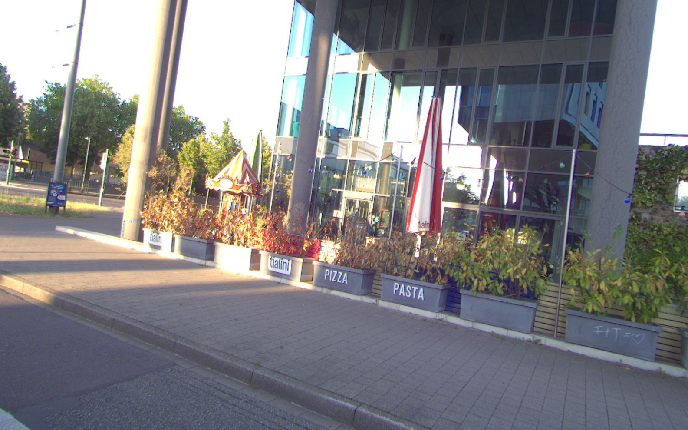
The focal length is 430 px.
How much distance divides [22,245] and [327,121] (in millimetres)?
11911

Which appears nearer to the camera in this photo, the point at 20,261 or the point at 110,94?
the point at 20,261

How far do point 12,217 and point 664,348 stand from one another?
58.5 ft

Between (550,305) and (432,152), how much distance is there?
5240 millimetres

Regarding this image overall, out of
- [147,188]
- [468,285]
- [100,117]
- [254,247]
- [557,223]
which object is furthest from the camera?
[100,117]

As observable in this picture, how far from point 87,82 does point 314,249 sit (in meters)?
76.8

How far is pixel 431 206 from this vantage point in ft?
34.4

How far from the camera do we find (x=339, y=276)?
23.6ft

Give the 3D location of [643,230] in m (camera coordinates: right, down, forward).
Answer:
(11.58, 0.59, 16.64)

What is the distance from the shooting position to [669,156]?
1633 centimetres

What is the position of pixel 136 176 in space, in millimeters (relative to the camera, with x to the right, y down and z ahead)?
(-5519, -998, 11361)

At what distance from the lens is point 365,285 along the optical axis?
7188 millimetres

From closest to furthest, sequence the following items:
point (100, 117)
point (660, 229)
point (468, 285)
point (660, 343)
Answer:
point (660, 343), point (468, 285), point (660, 229), point (100, 117)

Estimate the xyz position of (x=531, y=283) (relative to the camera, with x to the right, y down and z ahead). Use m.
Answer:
(2.55, 0.89, 5.85)

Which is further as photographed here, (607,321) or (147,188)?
(147,188)

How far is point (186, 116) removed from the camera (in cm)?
7410

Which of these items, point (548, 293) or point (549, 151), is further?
point (549, 151)

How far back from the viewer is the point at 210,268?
342 inches

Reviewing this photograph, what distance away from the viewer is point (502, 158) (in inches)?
570

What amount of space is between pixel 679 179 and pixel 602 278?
1438 cm

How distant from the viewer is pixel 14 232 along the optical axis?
10461mm

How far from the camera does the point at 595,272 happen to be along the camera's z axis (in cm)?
563

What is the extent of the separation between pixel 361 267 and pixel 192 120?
7699 cm
